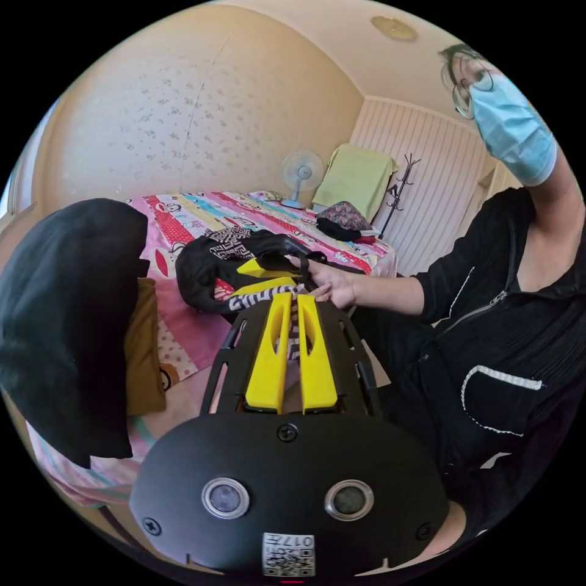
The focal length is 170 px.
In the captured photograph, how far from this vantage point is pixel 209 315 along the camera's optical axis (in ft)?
1.067

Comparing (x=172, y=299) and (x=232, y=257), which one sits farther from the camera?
(x=232, y=257)

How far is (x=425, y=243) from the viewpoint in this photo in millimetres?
2194

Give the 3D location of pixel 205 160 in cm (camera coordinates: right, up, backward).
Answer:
(-80.2, 124.6, -112.5)

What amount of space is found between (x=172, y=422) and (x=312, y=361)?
9.35 inches

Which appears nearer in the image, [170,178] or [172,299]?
[172,299]

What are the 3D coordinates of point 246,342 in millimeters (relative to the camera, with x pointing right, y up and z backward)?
(-24, -22, -84)

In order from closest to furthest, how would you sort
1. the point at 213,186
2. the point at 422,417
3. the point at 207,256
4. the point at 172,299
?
the point at 422,417
the point at 172,299
the point at 207,256
the point at 213,186

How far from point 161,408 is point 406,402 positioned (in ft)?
1.417

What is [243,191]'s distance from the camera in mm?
1637

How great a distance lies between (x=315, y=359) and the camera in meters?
0.077

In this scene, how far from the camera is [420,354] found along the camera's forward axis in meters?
0.344

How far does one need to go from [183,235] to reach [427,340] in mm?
910

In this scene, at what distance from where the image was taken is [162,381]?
0.192m

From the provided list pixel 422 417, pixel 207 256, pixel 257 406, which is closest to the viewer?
pixel 257 406

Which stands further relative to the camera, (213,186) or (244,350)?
(213,186)

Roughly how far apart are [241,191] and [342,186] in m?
1.527

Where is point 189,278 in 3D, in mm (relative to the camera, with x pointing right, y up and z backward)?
(-259, 50, -379)

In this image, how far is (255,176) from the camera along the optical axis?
5.295 ft

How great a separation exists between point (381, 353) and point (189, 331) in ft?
1.830

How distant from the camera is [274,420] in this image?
4.9cm

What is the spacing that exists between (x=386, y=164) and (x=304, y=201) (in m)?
1.367

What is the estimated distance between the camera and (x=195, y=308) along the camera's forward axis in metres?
0.324
